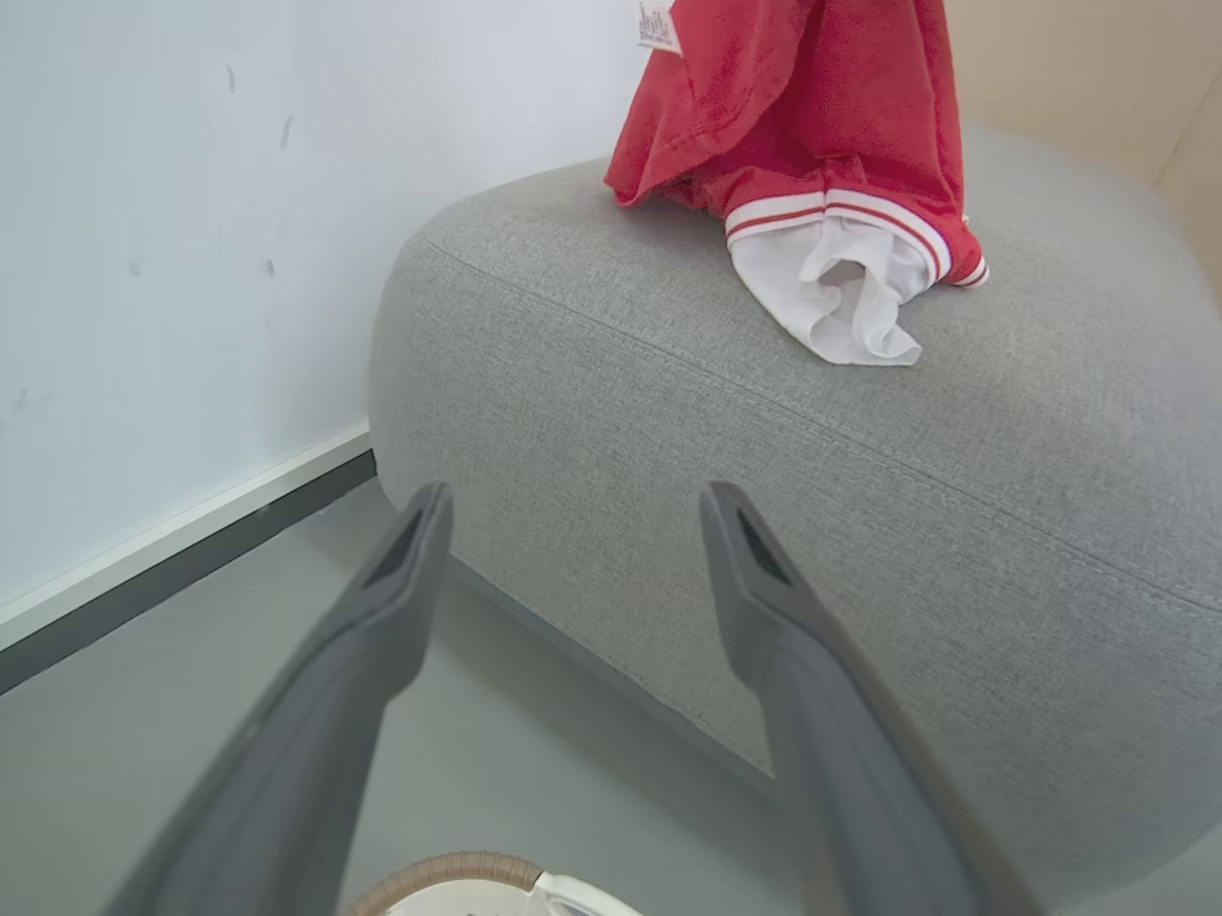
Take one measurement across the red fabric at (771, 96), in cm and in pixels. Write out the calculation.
True size ~ 17.1 cm
Opposite edges: (648, 67), (959, 140)
Size in pixels = sqrt((959 - 648)**2 + (140 - 67)**2) = 319 px
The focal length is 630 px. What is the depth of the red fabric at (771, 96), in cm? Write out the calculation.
Distance = focal length * true size / size in pixels = 630 * 17.1 / 319 = 33.8 cm
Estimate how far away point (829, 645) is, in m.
0.090
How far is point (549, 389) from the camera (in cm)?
35.2
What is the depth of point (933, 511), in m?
0.277
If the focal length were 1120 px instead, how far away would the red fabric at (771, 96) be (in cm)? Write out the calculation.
Distance = focal length * true size / size in pixels = 1120 * 17.1 / 319 = 60.0 cm
